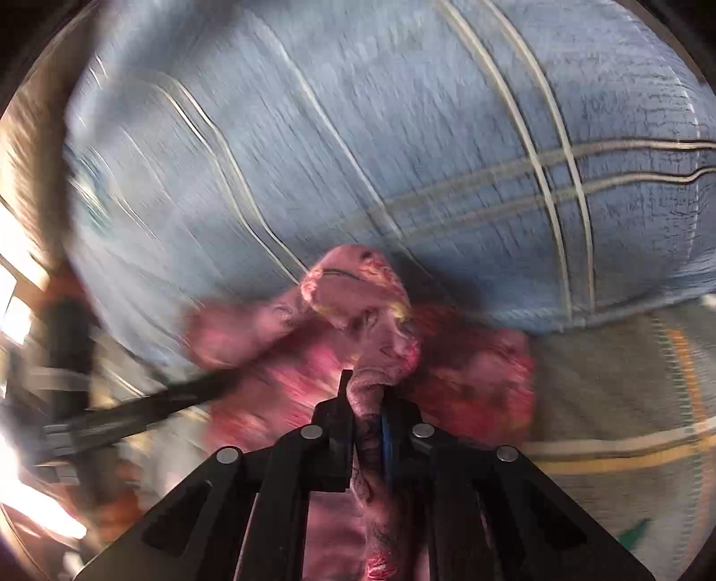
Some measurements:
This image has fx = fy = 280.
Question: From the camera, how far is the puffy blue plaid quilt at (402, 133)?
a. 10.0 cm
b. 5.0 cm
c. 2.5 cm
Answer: a.

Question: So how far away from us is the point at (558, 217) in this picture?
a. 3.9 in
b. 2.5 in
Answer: a.

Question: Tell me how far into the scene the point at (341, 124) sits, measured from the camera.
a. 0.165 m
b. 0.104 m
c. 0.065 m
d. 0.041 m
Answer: b.

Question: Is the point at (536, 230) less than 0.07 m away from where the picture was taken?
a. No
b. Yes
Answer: a.

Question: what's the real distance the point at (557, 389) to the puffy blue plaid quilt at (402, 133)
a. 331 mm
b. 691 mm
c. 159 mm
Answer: c.

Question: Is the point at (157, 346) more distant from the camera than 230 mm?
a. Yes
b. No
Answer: a.

